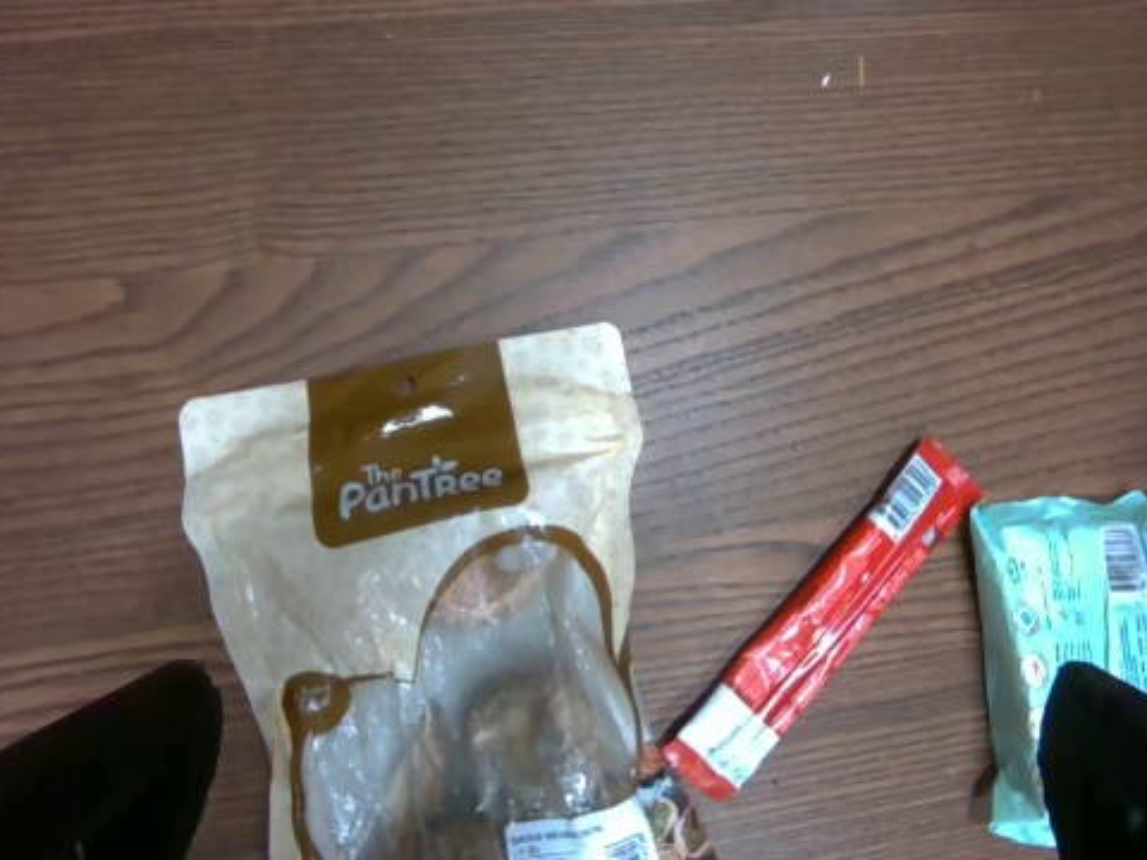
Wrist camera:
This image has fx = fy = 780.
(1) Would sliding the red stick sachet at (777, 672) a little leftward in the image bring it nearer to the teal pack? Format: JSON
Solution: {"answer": "no"}
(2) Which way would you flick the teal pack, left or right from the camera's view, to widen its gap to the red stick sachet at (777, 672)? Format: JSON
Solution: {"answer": "right"}
